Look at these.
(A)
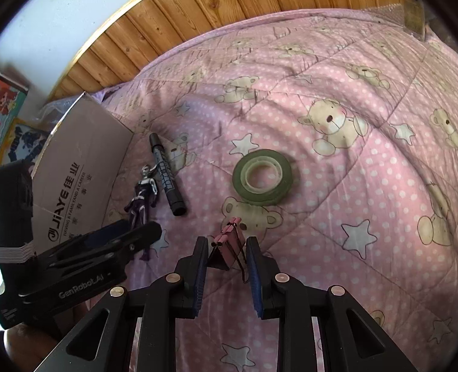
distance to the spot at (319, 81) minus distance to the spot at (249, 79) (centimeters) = -4.6
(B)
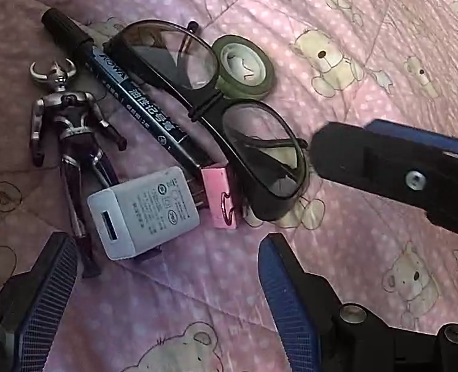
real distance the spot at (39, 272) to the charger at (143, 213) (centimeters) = 6.5
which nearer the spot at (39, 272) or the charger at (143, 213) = spot at (39, 272)
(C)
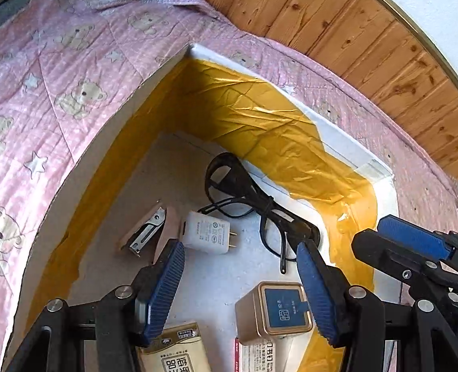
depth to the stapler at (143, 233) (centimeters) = 19.7
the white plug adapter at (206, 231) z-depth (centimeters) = 21.8
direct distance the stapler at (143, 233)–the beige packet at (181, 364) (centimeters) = 11.5
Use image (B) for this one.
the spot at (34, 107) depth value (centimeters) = 16.7
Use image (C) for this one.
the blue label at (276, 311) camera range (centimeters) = 17.5
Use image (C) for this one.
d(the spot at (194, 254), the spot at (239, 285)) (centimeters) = 5.4
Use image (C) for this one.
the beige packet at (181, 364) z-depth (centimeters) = 15.6
